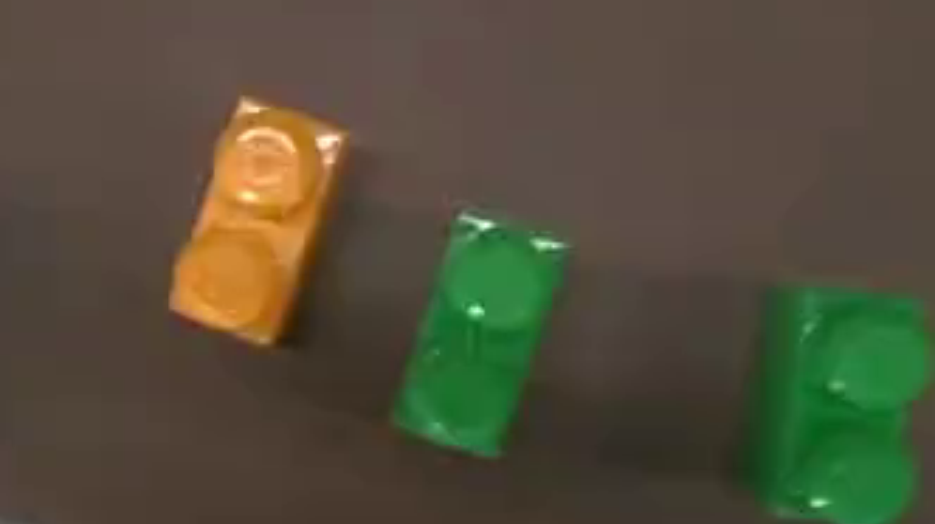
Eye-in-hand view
how wide would u say the orange block seen at (254,223) is
In m, please. No need to be exact. Return JSON. -> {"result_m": 0.03}
how long is the orange block seen at (254,223) actually, not in the image
In m, please. No need to be exact. Return JSON. -> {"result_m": 0.06}
Give me the depth of the orange block seen at (254,223). In m, please. No need to be exact. Return JSON. -> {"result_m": 0.29}
